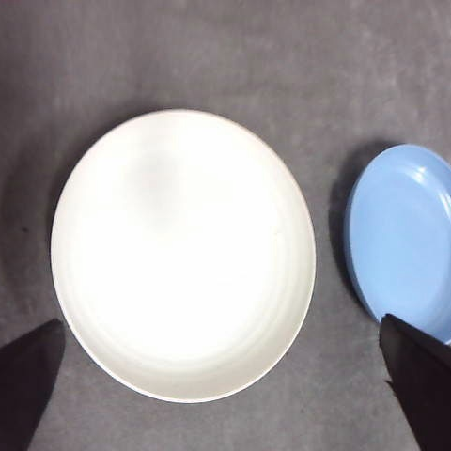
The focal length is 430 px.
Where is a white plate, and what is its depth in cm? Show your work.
Position in the image: (184, 244)
Edge pixels: (183, 110), (183, 401)
Size in pixels = 401 - 110 = 291 px
Physical size ≈ 20.2 cm
Distance = focal length * physical size / size in pixels = 430 * 20.2 / 291 = 29.8 cm
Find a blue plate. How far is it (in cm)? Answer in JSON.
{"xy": [412, 229], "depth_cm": 44.6}
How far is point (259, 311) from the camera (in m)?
0.34
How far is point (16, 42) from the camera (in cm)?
28.3
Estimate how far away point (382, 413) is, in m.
0.40
